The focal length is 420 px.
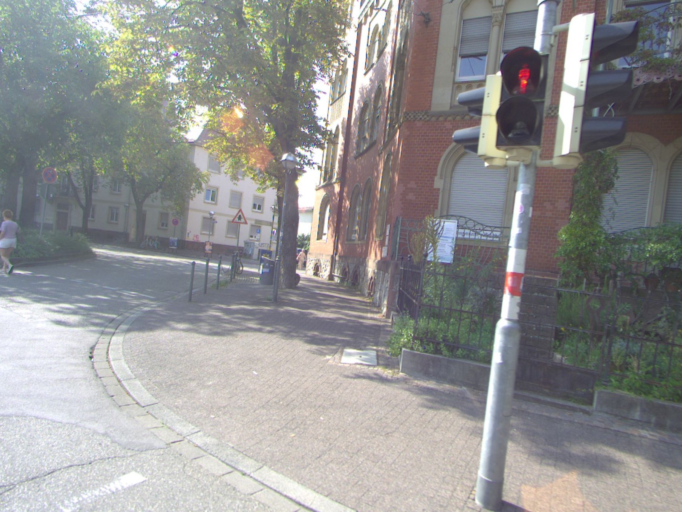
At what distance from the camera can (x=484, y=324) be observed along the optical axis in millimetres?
7261

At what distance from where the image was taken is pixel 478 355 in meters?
5.18

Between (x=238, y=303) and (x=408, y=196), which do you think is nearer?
(x=238, y=303)

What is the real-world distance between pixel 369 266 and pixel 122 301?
804 centimetres

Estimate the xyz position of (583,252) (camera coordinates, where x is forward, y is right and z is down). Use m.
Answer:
(7.45, 4.33, -0.06)

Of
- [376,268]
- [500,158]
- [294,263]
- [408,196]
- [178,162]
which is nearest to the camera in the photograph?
[500,158]

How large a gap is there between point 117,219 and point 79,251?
2725cm

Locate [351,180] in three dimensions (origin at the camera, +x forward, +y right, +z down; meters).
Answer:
(21.17, 0.52, -3.62)

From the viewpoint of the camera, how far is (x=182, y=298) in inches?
426

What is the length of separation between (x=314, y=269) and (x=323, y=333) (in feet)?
57.0

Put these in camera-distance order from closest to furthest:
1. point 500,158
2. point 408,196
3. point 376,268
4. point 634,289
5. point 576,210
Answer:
point 500,158, point 634,289, point 576,210, point 408,196, point 376,268

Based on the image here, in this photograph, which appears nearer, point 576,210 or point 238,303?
point 576,210

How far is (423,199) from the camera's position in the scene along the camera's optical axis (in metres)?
11.3

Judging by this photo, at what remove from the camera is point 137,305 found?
8917mm

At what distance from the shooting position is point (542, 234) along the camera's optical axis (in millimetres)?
10023

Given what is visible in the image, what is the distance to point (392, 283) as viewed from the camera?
967 cm

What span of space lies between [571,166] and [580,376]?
2.94m

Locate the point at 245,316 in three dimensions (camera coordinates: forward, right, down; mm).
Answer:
(8592, -1948, 1192)

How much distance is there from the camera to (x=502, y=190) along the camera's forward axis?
10691 millimetres

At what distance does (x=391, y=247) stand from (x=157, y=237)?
30.7 m

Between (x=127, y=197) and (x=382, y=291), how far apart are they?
41.1 m

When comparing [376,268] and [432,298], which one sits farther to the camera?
[376,268]

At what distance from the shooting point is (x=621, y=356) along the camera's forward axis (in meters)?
4.87
